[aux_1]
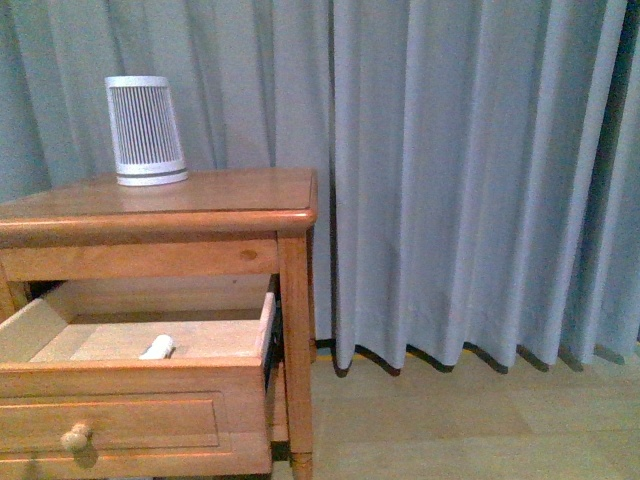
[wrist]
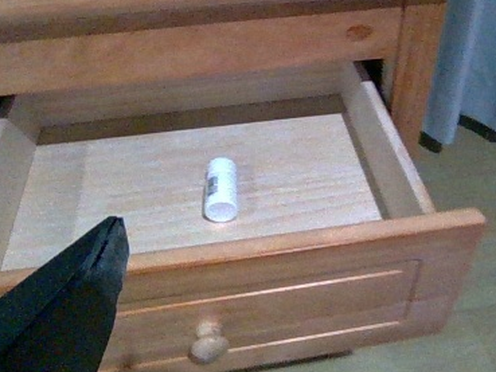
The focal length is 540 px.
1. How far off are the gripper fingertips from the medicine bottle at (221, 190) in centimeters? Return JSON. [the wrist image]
{"value_cm": 36.8}
